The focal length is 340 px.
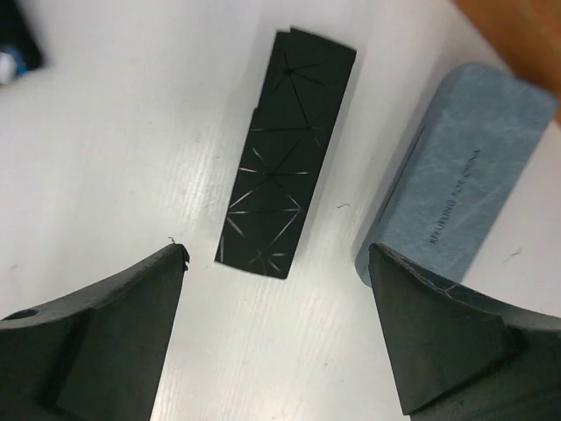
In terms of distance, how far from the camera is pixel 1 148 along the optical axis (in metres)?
0.264

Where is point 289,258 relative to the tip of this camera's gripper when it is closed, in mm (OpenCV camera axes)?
(8, 15, 86)

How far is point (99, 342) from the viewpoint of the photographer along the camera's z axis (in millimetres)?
80

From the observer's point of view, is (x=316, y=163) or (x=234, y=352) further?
(x=234, y=352)

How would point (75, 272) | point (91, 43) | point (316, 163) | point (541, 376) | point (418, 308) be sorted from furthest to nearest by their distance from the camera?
point (75, 272), point (91, 43), point (316, 163), point (418, 308), point (541, 376)

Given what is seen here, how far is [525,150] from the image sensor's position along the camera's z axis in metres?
0.211

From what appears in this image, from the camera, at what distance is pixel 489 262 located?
261mm

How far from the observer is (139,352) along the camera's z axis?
0.102 metres

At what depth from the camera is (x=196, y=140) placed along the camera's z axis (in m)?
0.255

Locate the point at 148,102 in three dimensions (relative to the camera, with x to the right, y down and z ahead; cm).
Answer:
(-9.7, -8.1, 25.1)

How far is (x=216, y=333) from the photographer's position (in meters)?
0.287

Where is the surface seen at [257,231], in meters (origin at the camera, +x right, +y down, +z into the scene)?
(-0.016, 0.014, 0.230)

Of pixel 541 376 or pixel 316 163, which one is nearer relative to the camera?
pixel 541 376

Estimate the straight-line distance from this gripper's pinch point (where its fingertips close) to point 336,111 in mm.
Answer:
108

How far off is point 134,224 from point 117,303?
197mm

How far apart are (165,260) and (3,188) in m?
0.234

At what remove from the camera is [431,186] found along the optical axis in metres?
0.219

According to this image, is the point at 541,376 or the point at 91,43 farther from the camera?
the point at 91,43

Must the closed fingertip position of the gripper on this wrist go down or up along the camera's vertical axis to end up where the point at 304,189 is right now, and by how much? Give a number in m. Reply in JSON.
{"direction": "up", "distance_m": 0.032}

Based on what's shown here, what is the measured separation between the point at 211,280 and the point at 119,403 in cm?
18.7

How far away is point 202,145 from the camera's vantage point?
25.5cm

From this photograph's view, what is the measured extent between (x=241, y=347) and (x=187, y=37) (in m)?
0.245

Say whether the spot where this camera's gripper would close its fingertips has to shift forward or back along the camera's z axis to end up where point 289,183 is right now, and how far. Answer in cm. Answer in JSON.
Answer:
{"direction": "forward", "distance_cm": 7.3}

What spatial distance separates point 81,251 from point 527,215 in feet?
1.147

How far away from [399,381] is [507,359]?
6.2 cm

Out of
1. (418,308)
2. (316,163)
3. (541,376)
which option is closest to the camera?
(541,376)

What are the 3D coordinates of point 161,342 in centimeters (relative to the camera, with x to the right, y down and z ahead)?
(-4.2, 4.7, 12.1)
